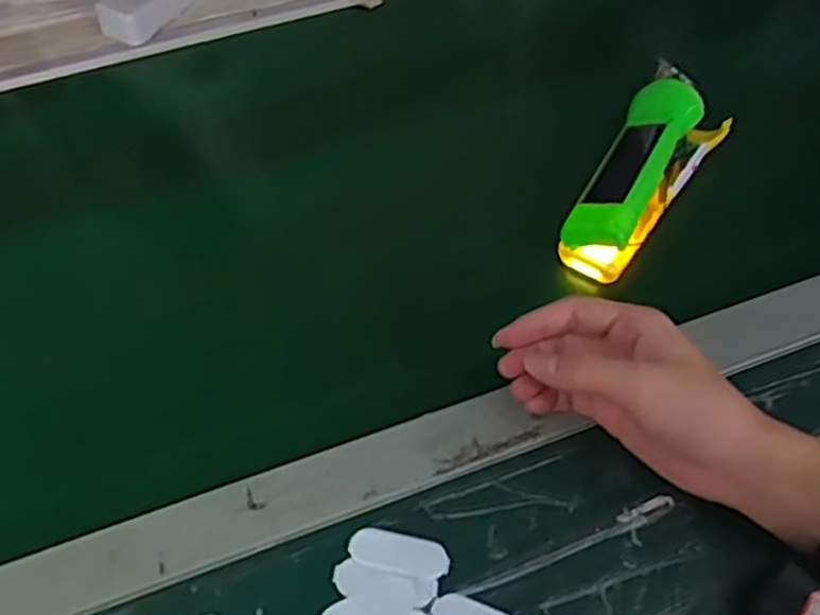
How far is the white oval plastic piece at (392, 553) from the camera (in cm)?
41.0
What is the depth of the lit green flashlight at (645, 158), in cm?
54.6
